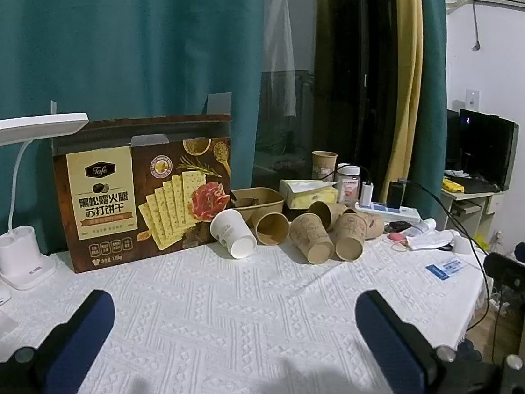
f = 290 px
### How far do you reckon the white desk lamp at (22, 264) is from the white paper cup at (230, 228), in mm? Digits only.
410

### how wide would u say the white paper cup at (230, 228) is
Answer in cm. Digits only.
6.1

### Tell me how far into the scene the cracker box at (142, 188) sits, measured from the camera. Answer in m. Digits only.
0.489

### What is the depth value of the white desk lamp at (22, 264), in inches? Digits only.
16.4

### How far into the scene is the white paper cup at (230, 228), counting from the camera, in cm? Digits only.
55.0

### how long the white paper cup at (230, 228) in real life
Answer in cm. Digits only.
10.3

